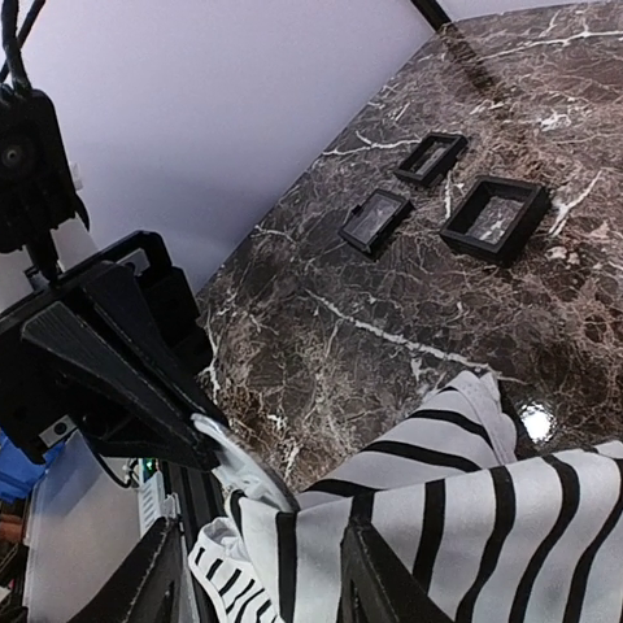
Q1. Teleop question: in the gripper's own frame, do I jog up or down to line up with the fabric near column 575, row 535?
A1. Down.

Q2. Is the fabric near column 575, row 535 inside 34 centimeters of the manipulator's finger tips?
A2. Yes.

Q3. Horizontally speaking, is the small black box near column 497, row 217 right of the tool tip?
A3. Yes.

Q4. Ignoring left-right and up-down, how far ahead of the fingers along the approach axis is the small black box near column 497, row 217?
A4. 259 millimeters.

